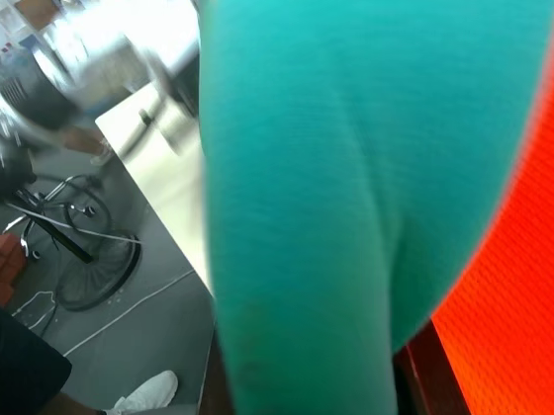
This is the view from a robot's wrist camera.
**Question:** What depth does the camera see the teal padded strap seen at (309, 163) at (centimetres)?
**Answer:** Somewhere near 6.1 centimetres.

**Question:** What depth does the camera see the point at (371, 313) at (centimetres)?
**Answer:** Somewhere near 6.0 centimetres.

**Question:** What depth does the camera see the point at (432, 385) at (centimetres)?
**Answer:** Somewhere near 6.1 centimetres.

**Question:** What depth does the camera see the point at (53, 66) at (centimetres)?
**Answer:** Somewhere near 26.6 centimetres.

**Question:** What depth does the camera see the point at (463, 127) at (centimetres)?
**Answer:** Somewhere near 6.6 centimetres.

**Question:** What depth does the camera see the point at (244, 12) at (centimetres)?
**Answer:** Somewhere near 6.1 centimetres.

